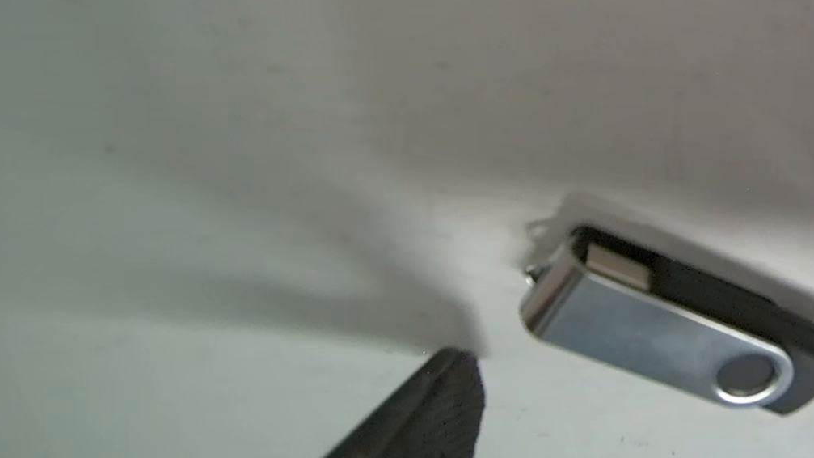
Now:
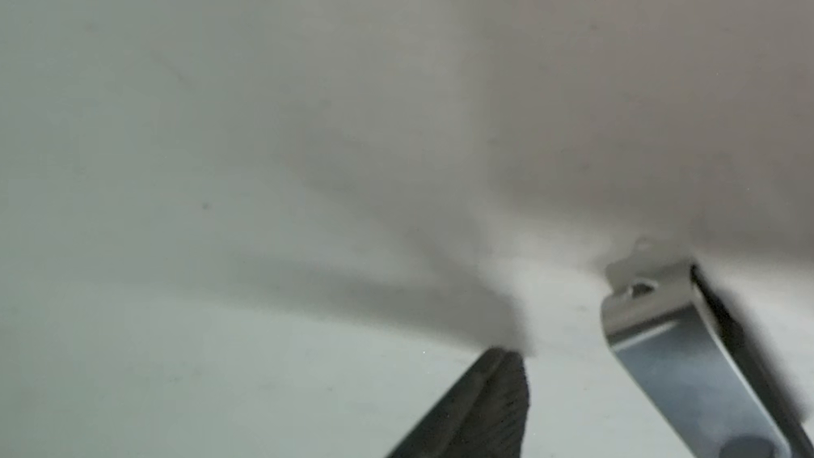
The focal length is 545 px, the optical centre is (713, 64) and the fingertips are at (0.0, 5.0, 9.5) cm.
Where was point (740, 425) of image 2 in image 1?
[723, 353]
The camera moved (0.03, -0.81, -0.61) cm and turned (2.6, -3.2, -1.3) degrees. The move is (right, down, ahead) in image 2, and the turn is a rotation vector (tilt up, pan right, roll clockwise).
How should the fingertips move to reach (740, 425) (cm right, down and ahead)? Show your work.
Match in image 1: (723, 353)
Lens distortion: small, but non-square pixels can throw off triangulation
Estimated depth ≈ 9.8 cm
Right of the camera ≈ 0.5 cm
Down from the camera ≈ 6.1 cm
From the fingertips = (right, down, depth) - fingertips = (0.5, 6.1, 9.8) - (0.0, 5.0, 9.5) = (0.5, 1.1, 0.3) cm
Between the fingers? maybe
